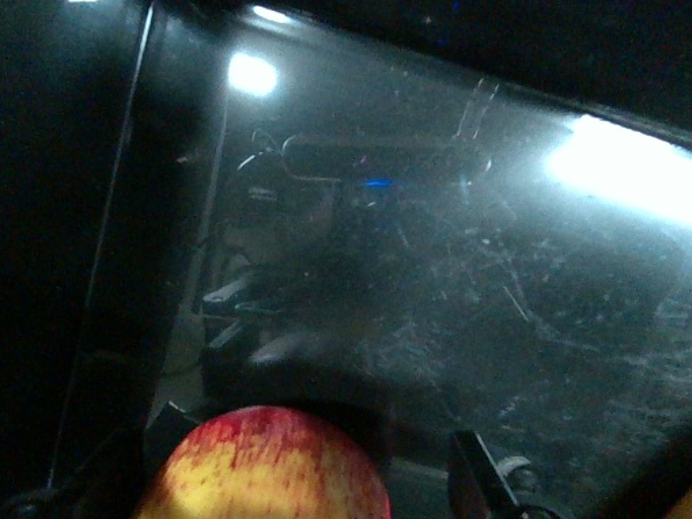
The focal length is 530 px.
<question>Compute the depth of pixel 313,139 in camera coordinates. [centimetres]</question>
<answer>Approximately 15.0 cm</answer>
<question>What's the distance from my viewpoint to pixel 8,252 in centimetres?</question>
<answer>Approximately 12.4 cm</answer>
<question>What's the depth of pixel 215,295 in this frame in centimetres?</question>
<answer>Approximately 16.2 cm</answer>
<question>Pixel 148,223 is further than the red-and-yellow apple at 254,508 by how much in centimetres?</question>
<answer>Approximately 4.9 cm</answer>
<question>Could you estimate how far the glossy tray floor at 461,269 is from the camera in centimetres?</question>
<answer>Approximately 15.2 cm</answer>
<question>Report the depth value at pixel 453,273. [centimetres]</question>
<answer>Approximately 15.2 cm</answer>
